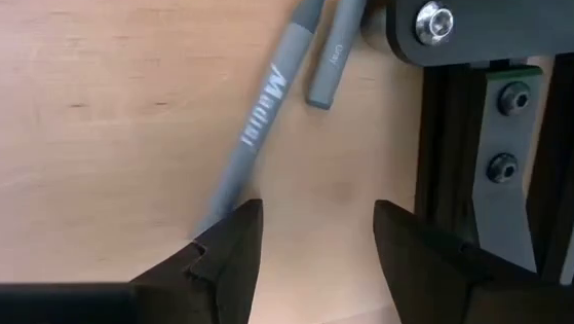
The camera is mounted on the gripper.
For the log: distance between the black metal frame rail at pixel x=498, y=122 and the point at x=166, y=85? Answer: 0.089 m
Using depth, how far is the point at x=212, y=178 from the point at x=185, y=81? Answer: 0.028 m
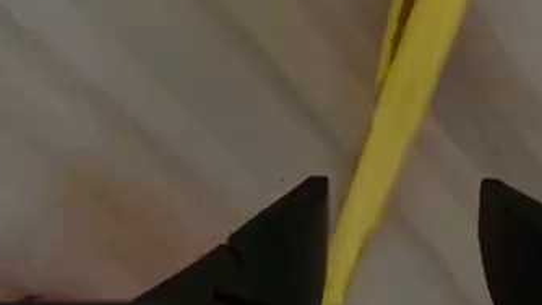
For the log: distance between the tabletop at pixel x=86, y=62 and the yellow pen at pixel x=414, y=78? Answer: 0.078 m
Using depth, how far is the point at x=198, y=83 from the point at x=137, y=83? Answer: 0.014 m
